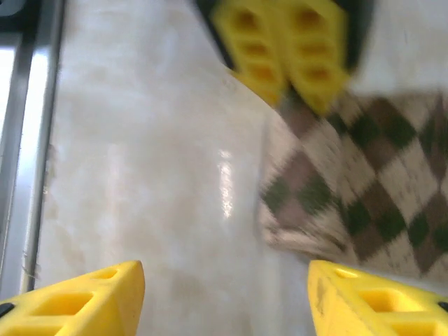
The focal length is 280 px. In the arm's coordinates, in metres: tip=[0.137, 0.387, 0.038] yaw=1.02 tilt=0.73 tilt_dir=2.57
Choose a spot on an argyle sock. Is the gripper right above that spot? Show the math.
Argyle sock: pixel (364, 197)
Spot straight below the gripper: (223, 269)
Offset right in the picture: about 0.063 m
Offset up in the picture: about 0.031 m
Picture right, in the arm's axes = (cos(yaw), sin(yaw)) = (cos(1.02), sin(1.02)) = (0.523, 0.852)
Picture up, in the arm's axes = (-sin(yaw), cos(yaw)) = (-0.852, 0.523)
Move = offset right * picture right + offset up * picture up = 0.063 * (0.523, 0.852) + 0.031 * (-0.852, 0.523) = (0.007, 0.070) m
Goal = tip + move = (0.137, 0.387) + (0.007, 0.070) = (0.144, 0.457) m
Distance to move = sqrt(0.007^2 + 0.070^2) = 0.070 m
Lined up (within 0.02 m)? 0.070 >= 0.02, so no
